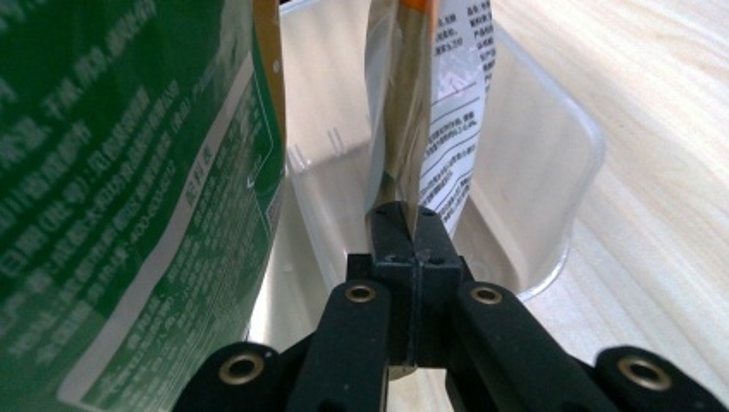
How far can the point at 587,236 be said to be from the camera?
184 millimetres

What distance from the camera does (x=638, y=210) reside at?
0.185 m

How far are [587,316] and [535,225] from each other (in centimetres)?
4.8

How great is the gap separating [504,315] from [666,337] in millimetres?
143

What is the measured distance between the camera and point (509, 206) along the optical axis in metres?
0.198

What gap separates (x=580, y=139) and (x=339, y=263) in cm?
15.2

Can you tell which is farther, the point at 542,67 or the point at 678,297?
the point at 542,67

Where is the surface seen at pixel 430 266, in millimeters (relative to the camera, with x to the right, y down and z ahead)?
(13, 12, 75)

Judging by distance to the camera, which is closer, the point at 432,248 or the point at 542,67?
the point at 432,248

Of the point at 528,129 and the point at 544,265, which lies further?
the point at 528,129

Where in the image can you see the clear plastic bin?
[551, 162]

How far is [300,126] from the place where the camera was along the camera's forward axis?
220mm

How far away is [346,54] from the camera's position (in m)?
0.191

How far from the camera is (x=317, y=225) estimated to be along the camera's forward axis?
0.699 feet

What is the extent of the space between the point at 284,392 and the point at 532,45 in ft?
0.909

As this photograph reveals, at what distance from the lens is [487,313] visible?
2.52 inches

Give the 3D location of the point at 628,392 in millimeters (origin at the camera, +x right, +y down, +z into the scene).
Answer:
(35, 25, 49)

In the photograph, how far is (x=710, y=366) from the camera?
148 mm
